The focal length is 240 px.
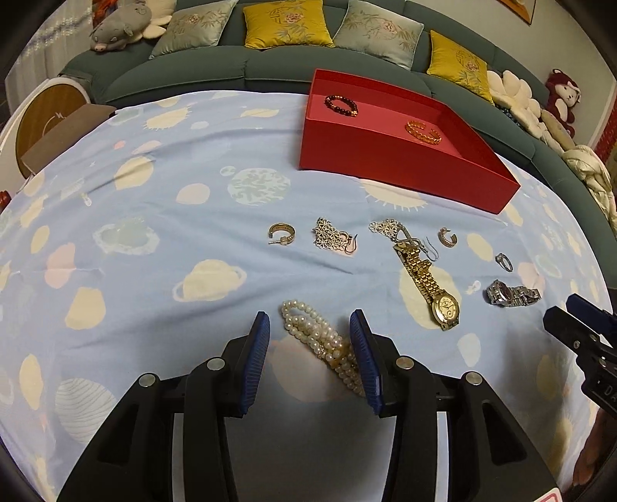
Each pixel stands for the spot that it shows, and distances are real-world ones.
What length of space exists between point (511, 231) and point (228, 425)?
32.0cm

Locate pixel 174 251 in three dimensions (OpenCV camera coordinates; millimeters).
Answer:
(-89, -5, 140)

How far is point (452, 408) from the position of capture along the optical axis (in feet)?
0.20

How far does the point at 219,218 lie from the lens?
0.16m

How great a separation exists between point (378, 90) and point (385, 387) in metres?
0.41

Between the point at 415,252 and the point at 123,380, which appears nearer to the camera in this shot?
the point at 123,380

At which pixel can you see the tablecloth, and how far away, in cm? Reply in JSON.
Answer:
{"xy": [154, 193], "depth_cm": 16.9}

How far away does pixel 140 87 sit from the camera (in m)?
0.59

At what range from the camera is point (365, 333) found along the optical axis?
0.10 m

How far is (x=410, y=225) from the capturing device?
0.586 ft

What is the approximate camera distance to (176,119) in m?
0.25

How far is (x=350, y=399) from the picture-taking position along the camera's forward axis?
0.350ft

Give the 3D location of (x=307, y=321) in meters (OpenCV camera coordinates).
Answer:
(-0.001, 0.033, 0.124)

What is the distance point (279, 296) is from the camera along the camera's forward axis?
134 millimetres

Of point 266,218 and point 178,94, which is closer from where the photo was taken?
point 266,218

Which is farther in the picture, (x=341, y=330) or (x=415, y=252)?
(x=415, y=252)

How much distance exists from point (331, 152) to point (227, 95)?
25.3cm

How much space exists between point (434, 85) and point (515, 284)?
3.249ft
